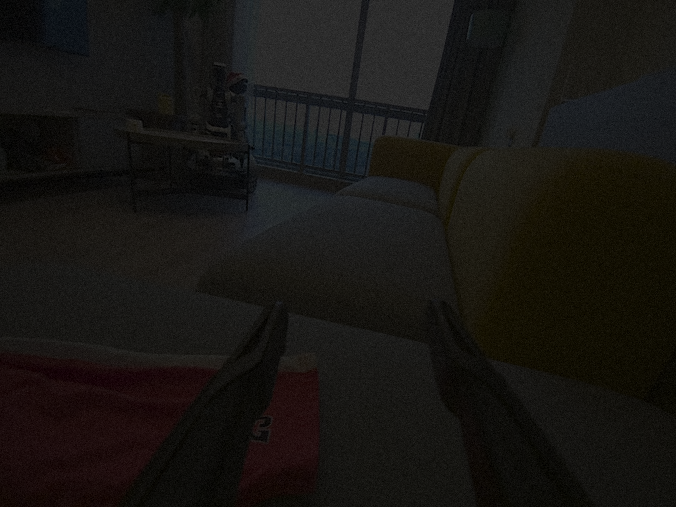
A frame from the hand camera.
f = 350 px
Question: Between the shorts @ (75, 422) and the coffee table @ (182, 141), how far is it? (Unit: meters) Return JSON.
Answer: {"answer_m": 2.126}

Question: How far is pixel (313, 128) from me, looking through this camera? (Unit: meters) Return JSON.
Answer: {"answer_m": 4.120}

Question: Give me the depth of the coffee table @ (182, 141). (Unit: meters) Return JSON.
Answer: {"answer_m": 2.102}

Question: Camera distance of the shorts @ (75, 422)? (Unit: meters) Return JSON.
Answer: {"answer_m": 0.251}

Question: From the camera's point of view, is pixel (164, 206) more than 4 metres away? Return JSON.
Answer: {"answer": false}

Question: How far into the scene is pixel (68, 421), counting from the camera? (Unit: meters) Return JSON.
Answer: {"answer_m": 0.251}

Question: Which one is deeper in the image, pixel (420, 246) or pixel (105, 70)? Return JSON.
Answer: {"answer": "pixel (105, 70)"}

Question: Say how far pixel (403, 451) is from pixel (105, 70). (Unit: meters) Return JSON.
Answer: {"answer_m": 3.514}

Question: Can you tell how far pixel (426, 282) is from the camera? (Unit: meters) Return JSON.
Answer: {"answer_m": 0.782}

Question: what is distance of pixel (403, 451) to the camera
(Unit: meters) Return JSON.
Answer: {"answer_m": 0.291}

